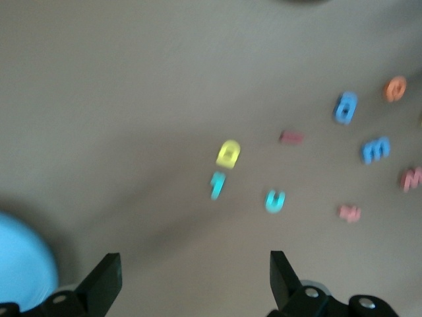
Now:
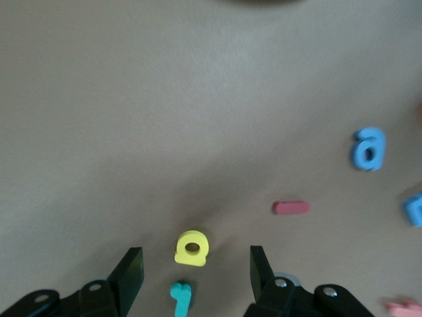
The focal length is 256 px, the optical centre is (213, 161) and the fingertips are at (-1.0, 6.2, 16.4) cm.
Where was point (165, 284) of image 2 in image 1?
[207, 177]
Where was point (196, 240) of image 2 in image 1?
[231, 149]
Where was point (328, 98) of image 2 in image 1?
[325, 71]
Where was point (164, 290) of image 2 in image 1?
[206, 180]
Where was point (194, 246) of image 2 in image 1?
[229, 152]
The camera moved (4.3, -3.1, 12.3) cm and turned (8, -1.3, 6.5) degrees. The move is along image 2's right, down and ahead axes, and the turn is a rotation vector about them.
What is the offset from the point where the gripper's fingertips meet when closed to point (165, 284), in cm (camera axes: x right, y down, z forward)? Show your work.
In image 1: (207, 177)
Lens distortion: small
With the camera's turn undone = (207, 177) rotated by (-8, 1.3, -6.5) degrees = (217, 214)
Disparity in y = 214 - 284 = -70 px
Pixels from centre = 214 - 161 = 53 px
Depth = (focal length × move down - pixels from centre × move ahead) / disparity = (256 × (-3.1) - 53 × 12.3) / (-70) = (-793.6 - 651.9) / (-70) = -1445.5 / (-70) = 20.6 cm
Right of the camera ≈ -3.8 cm
Down from the camera ≈ 10.1 cm
From the fingertips = (right, down, depth) - fingertips = (-3.8, 10.1, 20.6) - (-1.0, 6.2, 16.4) = (-2.8, 3.9, 4.2) cm
Is that point where the fingertips would close? no
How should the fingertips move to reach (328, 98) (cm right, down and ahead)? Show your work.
In image 1: (325, 71)
Lens distortion: small
With the camera's turn undone = (325, 71) rotated by (-8, 1.3, -6.5) degrees = (319, 97)
Disparity in x = 319 - 328 = -9 px, too small to triangulate
Depth ≈ 20.7 cm
Right of the camera = (x - centre x) × depth / focal length = (328 - 213) × 20.7 / 256 = 9.3 cm
Down from the camera = (y - centre y) × depth / focal length = (98 - 161) × 20.7 / 256 = -5.1 cm
From the fingertips = (right, down, depth) - fingertips = (9.3, -5.1, 20.7) - (-1.0, 6.2, 16.4) = (10.3, -11.3, 4.3) cm
Is that point where the fingertips would close? no
